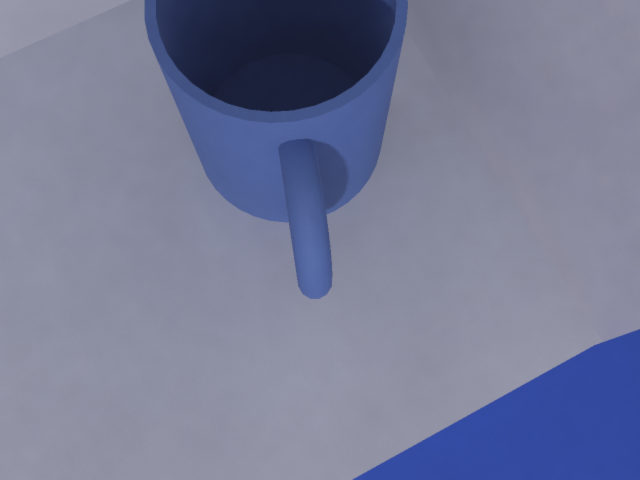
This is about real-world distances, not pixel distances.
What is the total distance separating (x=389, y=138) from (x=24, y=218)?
0.14 meters

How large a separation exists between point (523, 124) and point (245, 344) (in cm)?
11.6

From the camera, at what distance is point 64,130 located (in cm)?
26.6

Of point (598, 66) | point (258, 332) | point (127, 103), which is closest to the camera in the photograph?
point (598, 66)

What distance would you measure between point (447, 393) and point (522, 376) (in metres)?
0.03

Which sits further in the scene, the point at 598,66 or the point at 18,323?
the point at 18,323

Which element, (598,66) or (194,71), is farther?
(194,71)

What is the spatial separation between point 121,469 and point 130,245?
75 mm

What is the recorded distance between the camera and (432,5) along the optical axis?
245 mm

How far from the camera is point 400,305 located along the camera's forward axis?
24.8cm

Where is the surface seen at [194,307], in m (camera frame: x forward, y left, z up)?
(0.248, 0.043, -0.023)

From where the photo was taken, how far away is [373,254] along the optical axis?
0.830ft

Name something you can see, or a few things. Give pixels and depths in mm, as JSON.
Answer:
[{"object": "mug", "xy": [283, 76], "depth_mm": 267}]

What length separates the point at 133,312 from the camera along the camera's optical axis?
0.25m

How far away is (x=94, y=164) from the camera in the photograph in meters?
0.26

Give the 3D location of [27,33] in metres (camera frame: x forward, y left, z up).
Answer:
(0.269, 0.109, 0.077)

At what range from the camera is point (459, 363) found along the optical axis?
0.24m

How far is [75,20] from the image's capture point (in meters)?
0.28
